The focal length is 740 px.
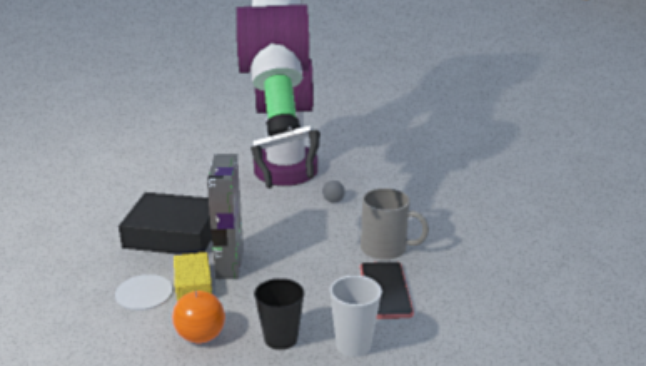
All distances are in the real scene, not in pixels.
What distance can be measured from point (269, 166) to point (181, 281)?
0.403 m

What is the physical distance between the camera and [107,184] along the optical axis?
145.6 cm

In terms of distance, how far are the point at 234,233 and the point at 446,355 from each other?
364 mm

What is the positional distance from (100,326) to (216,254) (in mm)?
208

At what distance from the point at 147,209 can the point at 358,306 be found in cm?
48.8

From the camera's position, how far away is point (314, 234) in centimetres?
129.2

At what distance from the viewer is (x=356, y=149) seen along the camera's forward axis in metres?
1.594

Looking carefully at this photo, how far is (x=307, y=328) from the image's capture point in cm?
106.7

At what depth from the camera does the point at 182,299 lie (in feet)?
3.341

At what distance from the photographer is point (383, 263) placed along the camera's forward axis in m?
1.202

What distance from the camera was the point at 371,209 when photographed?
46.87 inches

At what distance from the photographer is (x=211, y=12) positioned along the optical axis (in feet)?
8.348

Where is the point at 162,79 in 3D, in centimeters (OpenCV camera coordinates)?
(-43.2, -27.8, 198.0)

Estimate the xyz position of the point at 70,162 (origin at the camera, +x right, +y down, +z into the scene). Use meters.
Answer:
(-0.537, -0.043, 1.542)

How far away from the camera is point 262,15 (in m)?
1.114

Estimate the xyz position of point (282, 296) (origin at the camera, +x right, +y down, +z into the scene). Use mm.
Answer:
(-58, 162, 1044)

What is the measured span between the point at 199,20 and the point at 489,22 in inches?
36.73
